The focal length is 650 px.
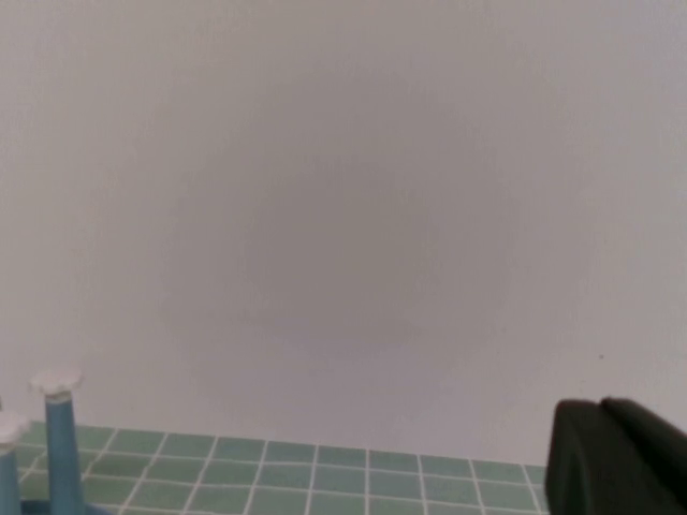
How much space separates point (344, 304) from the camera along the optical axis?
0.591m

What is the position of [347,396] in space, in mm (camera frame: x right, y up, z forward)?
(12, -124, 615)

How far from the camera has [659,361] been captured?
0.584 meters

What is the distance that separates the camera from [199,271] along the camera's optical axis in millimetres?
593

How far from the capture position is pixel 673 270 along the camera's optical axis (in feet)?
1.839

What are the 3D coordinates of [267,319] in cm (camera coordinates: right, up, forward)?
(-6.2, -4.9, 60.1)

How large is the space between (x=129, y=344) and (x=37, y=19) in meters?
0.295

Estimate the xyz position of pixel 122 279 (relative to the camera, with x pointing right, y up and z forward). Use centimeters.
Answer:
(-19.6, -1.2, 60.1)

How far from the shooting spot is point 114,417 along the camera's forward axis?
638 mm

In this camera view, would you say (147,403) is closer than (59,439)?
No

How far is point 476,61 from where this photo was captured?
0.524 meters

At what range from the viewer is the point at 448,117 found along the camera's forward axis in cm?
53.7

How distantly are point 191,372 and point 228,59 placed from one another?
0.290 metres

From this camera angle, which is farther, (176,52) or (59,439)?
(176,52)

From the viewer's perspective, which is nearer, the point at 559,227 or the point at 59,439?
the point at 59,439

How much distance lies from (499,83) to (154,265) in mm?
340

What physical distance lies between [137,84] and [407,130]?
23.0 cm

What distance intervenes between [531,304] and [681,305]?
126 millimetres

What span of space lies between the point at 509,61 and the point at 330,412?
0.351 meters

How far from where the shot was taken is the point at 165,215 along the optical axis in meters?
0.581

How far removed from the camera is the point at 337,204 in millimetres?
565
